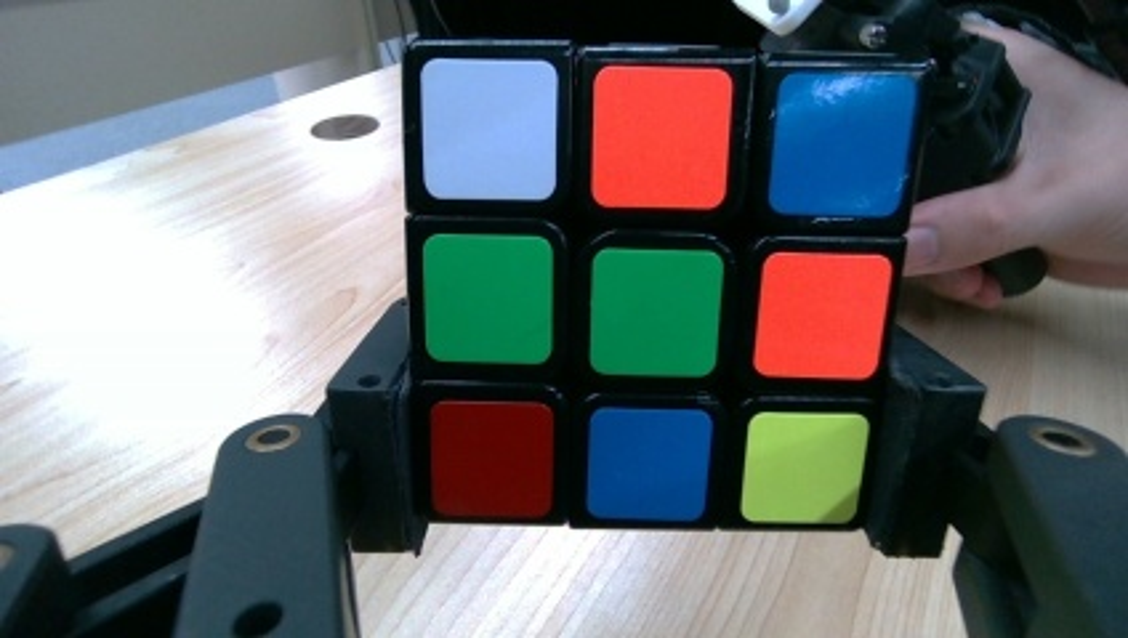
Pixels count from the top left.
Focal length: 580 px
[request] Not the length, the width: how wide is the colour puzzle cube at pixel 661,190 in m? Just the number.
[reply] 0.062
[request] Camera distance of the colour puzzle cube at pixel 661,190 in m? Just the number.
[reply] 0.071
